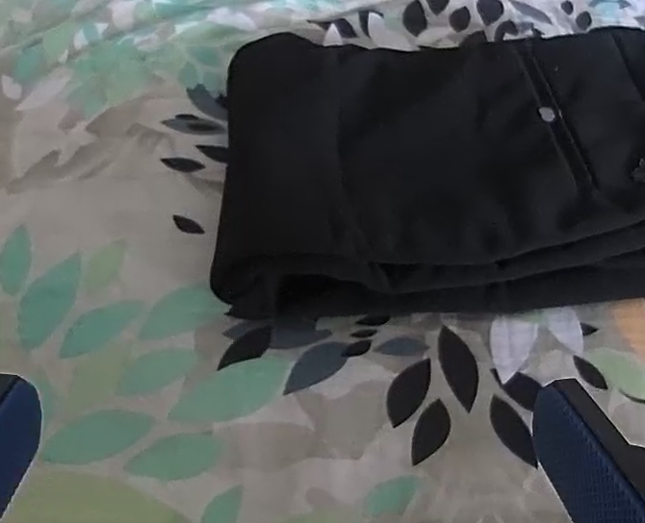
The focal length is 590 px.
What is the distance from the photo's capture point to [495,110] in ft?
1.158

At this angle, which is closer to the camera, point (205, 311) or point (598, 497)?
point (598, 497)

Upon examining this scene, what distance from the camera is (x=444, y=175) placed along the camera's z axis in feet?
1.054

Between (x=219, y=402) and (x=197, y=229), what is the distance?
0.114m

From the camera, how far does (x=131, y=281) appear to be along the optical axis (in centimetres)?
31.8

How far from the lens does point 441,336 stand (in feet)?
0.986

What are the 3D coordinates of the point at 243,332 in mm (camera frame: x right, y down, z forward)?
(-40, 36, 299)

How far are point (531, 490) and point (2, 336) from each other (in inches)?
11.05

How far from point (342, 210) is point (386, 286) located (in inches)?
1.88

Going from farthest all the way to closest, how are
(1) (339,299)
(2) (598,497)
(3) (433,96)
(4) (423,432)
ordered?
(3) (433,96) > (1) (339,299) > (4) (423,432) > (2) (598,497)

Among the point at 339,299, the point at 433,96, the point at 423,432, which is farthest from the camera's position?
the point at 433,96

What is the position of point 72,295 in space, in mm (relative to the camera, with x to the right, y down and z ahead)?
(-138, 21, 311)

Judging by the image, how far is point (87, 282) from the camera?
12.48 inches

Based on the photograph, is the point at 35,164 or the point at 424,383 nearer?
the point at 424,383

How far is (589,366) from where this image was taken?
11.23 inches

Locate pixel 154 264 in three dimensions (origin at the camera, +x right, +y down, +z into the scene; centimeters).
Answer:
(-9.4, 0.3, 32.6)

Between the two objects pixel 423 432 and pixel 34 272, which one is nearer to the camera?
pixel 423 432

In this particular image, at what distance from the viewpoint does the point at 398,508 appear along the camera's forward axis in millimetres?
242

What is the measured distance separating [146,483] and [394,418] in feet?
0.383

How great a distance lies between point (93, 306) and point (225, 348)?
3.13 inches

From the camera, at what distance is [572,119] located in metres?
0.339

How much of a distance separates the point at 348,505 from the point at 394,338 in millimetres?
90

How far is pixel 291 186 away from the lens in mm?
315
